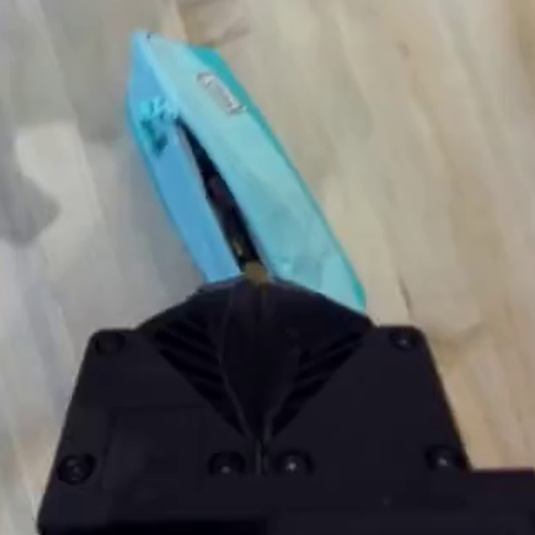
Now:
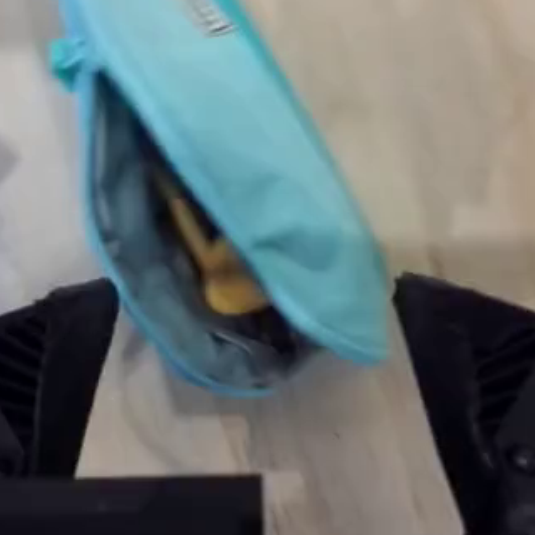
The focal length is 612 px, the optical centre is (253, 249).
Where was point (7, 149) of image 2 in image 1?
[51, 201]
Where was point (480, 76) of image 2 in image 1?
[420, 147]
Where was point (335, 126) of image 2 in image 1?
[316, 183]
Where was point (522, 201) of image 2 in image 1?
[454, 238]
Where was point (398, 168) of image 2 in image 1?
[364, 214]
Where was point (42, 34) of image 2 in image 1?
[81, 110]
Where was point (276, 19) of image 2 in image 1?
[269, 103]
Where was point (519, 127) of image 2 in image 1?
[449, 185]
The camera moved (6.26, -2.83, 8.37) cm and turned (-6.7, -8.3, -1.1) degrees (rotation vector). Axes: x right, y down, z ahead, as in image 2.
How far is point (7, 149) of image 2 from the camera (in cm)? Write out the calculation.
Same point in image 1: (51, 201)
Lens distortion: small
Without the rotation = (51, 201) rotated by (6.7, 8.3, 1.1) degrees = (145, 128)
Shift in x = 145 - 7 = 138 px
Pixels from centre = 145 - 253 = -108 px
Depth = (focal length · move right - pixels from centre · move ahead) / shift = (612 · 6.26 - (-108) · 8.37) / 138 = (3831.12 - (-903.96)) / 138 = 4735.08 / 138 = 34.3 cm
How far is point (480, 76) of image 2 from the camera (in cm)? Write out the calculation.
Same point in image 1: (420, 147)
Lens distortion: small
Without the rotation = (420, 147) rotated by (6.7, 8.3, 1.1) degrees = (529, 68)
Shift in x = 529 - 480 = 49 px
Pixels from centre = 529 - 253 = 276 px
Depth = (focal length · move right - pixels from centre · move ahead) / shift = (612 · 6.26 - 276 · 8.37) / 49 = (3831.12 - 2310.12) / 49 = 1521 / 49 = 31.0 cm
